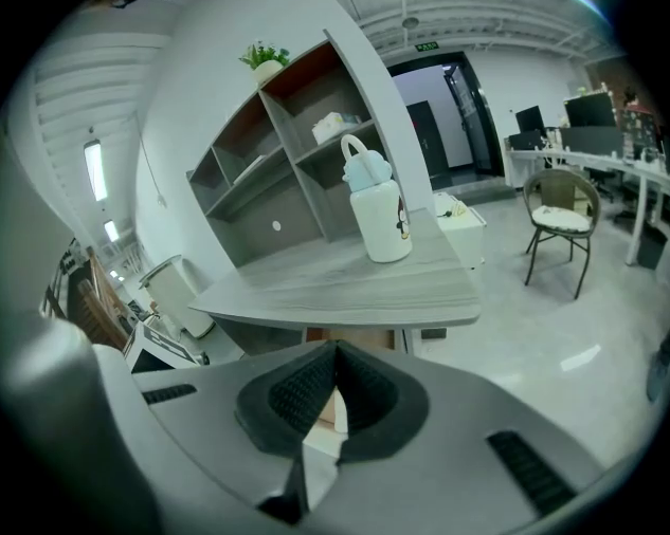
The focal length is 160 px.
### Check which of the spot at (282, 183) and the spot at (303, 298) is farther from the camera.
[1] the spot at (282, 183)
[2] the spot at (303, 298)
[1] the spot at (282, 183)

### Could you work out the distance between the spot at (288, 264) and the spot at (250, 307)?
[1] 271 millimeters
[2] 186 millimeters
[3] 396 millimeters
[2] 186 millimeters

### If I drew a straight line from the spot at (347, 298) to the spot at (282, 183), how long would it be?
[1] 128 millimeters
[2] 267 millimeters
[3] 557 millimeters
[3] 557 millimeters

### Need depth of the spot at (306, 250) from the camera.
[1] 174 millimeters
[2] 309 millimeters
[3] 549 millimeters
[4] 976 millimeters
[3] 549 millimeters

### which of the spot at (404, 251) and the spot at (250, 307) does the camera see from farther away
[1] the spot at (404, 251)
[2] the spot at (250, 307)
[2] the spot at (250, 307)

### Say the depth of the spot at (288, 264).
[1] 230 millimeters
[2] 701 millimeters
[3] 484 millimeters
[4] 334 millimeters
[3] 484 millimeters

